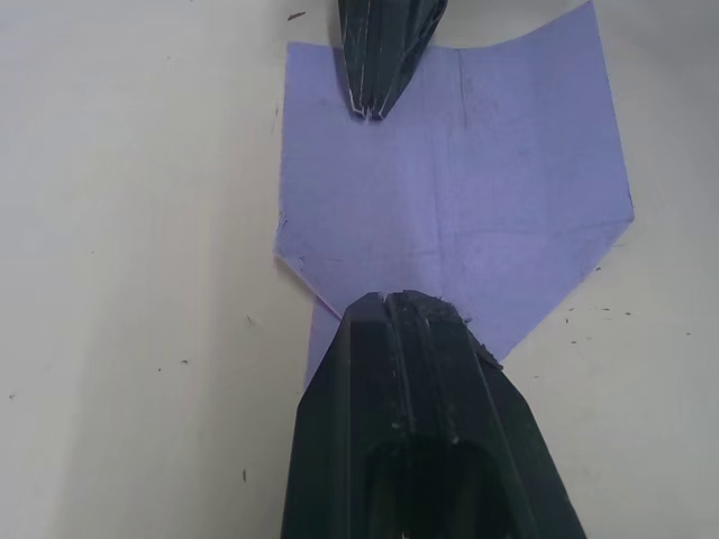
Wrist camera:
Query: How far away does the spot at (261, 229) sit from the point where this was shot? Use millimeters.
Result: 110 mm
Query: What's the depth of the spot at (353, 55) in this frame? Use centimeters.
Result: 11.4 cm
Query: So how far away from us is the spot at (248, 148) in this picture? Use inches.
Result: 4.7 in
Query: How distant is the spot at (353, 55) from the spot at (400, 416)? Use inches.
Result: 3.7 in
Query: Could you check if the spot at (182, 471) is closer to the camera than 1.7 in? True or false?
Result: false
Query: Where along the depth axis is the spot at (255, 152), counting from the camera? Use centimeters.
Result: 11.8 cm
